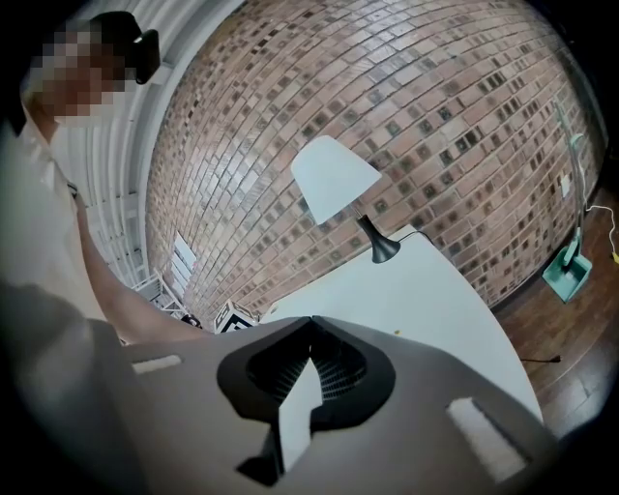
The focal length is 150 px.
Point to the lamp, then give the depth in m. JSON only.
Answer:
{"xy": [335, 178], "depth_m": 0.292}

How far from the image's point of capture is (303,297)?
1.949 feet

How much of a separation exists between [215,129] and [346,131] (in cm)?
64.1

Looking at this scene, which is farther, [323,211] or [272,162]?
[272,162]

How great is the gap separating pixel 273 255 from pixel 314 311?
36.8cm

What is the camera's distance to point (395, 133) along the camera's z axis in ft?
1.173

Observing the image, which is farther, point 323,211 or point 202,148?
point 202,148

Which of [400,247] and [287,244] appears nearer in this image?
[400,247]

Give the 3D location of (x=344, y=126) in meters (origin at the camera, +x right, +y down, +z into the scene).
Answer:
(0.113, -0.396, 0.397)

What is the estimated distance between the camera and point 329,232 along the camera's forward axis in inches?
22.11

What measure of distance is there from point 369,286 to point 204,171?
0.940 meters

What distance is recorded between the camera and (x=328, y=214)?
0.322 meters

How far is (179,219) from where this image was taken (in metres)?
0.881

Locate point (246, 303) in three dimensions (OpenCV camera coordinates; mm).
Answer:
(-463, 417, 950)

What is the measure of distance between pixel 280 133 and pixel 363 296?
61.5 cm

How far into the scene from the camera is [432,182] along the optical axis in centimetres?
37.4

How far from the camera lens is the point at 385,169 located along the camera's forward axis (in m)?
0.414

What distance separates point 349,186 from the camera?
283mm
